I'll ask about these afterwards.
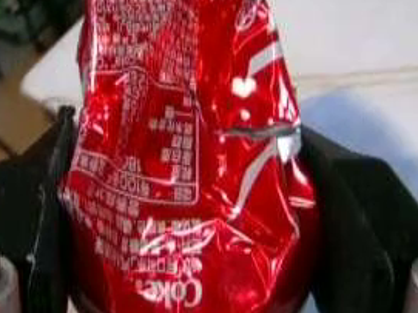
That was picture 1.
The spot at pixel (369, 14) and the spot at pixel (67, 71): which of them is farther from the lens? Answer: the spot at pixel (67, 71)
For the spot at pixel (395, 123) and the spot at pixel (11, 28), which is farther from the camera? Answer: the spot at pixel (11, 28)
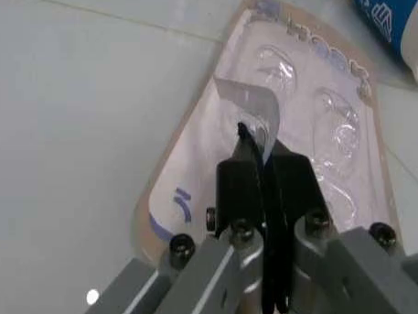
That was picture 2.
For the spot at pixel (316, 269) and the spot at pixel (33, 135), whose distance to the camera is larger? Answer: the spot at pixel (33, 135)
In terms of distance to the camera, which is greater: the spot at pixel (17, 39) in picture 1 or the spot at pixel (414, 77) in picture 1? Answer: the spot at pixel (17, 39) in picture 1
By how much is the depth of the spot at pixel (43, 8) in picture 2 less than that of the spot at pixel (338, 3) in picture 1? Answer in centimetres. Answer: 31.1 centimeters
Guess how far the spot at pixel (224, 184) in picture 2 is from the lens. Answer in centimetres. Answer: 10.7 centimeters
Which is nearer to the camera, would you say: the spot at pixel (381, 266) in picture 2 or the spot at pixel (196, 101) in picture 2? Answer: the spot at pixel (381, 266) in picture 2
